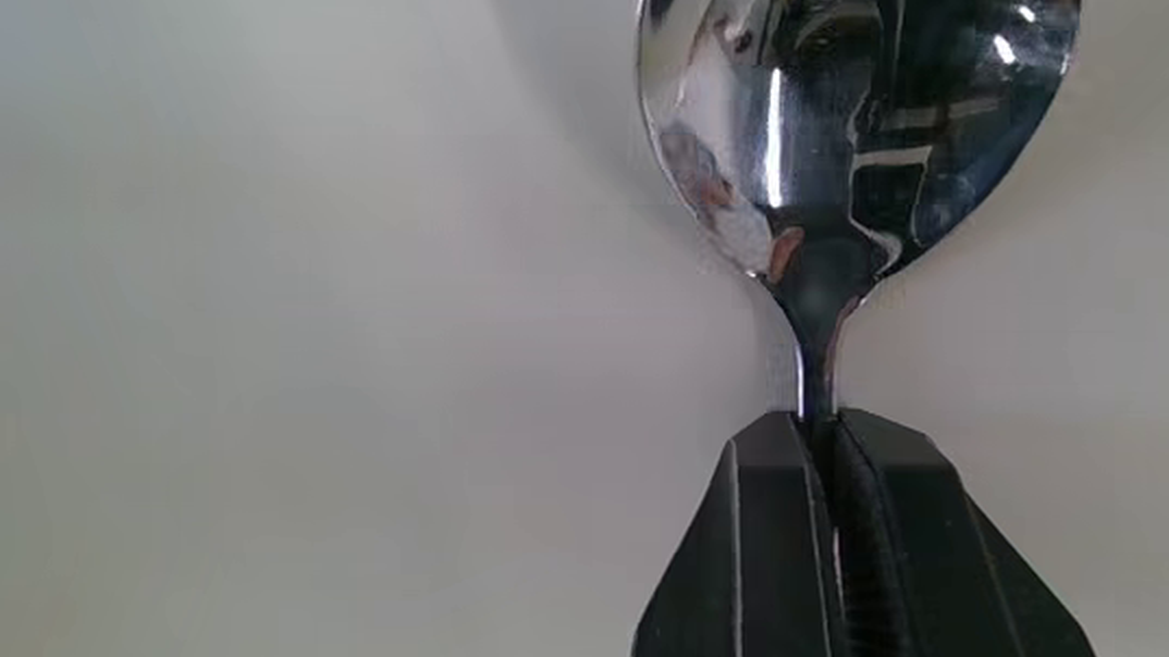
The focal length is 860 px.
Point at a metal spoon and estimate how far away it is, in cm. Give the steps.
Position in the image: (858, 20)
Edge pixels: (651, 140), (1026, 140)
Apparent span = 1026 - 651 = 375 px
True span ~ 4.0 cm
Distance from the camera = focal length * true span / apparent span = 860 * 4.0 / 375 = 9.2 cm
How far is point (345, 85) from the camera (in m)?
0.102
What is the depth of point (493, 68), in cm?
10.1
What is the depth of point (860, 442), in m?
0.085
